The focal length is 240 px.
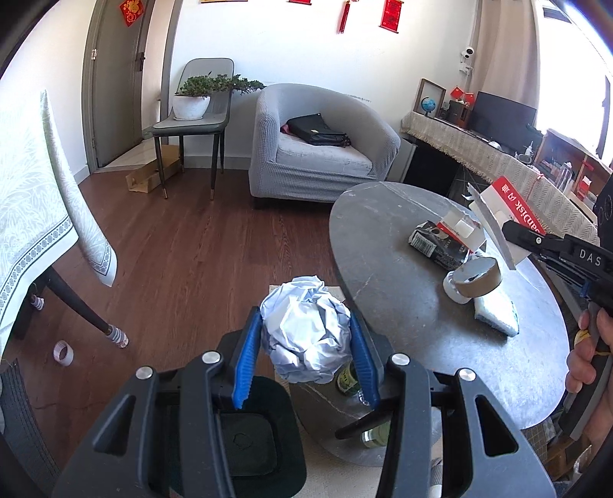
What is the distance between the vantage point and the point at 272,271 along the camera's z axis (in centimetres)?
92.6

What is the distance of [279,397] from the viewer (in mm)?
363

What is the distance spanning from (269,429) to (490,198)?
25.59 inches

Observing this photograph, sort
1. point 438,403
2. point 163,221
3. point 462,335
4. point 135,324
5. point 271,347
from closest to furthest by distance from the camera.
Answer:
1. point 438,403
2. point 271,347
3. point 462,335
4. point 135,324
5. point 163,221

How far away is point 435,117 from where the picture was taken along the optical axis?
141.3cm

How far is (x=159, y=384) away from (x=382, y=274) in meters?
0.207

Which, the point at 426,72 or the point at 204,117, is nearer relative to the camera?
the point at 204,117

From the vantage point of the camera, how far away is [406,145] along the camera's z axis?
4.751ft

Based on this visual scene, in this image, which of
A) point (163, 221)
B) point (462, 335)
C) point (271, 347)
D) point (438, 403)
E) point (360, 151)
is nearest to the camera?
point (438, 403)

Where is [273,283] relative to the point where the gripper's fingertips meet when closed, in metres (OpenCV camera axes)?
(-0.116, 0.078, 0.750)

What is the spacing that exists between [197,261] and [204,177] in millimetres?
830

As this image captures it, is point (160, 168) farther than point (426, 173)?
No

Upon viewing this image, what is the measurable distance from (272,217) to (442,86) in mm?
1697

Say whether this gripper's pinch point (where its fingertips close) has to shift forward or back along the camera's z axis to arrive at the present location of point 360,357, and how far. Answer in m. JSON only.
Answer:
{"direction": "back", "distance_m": 0.042}

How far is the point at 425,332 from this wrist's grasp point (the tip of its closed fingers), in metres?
0.119

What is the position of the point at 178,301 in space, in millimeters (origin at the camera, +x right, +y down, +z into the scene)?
(-441, 167, 729)

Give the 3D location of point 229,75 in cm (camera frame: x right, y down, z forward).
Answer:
(-46.1, -109.9, 109.0)

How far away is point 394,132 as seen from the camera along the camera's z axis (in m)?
1.020

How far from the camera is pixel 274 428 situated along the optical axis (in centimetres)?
47.7

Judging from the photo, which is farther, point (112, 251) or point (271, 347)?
point (112, 251)

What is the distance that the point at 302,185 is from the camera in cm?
110.4

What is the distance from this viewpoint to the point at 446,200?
455 mm

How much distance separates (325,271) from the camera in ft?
3.209

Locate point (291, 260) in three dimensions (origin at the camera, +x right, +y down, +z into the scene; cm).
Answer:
(-5.5, 2.9, 99.2)

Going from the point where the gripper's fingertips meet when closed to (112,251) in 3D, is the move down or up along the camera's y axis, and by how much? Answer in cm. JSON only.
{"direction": "up", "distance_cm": 4.1}

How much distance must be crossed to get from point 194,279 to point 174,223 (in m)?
0.403

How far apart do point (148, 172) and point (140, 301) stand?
1.084 m
